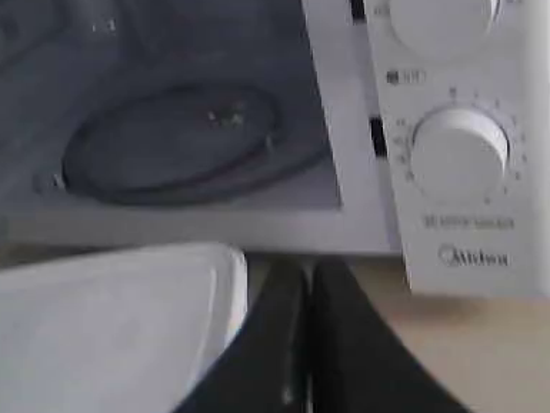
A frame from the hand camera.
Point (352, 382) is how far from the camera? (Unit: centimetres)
8.2 centimetres
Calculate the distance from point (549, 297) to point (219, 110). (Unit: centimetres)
25.1 centimetres
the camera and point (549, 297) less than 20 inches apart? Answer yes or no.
Yes
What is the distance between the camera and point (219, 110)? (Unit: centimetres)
50.0 centimetres
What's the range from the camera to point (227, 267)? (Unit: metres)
0.392 metres
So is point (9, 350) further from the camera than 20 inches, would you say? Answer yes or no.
No
